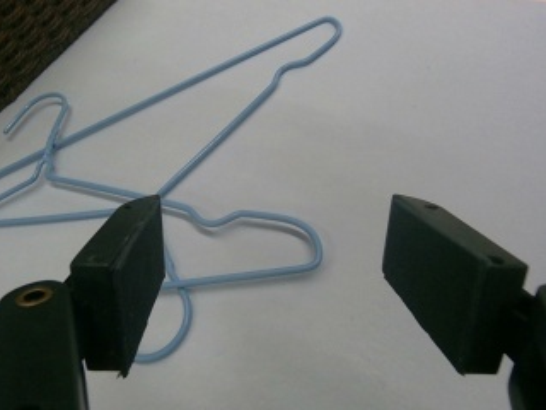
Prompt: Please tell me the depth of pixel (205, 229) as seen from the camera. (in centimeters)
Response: It's 23.3 centimeters away.

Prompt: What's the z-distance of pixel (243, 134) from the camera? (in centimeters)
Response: The camera is 26.9 centimeters from pixel (243, 134).

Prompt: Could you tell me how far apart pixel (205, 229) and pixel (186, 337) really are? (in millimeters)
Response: 66 millimeters

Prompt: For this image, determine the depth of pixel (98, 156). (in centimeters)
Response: It's about 28.2 centimeters away.

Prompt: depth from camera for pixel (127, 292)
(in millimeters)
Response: The depth is 71 millimeters.

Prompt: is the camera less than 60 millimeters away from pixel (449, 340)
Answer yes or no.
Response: No

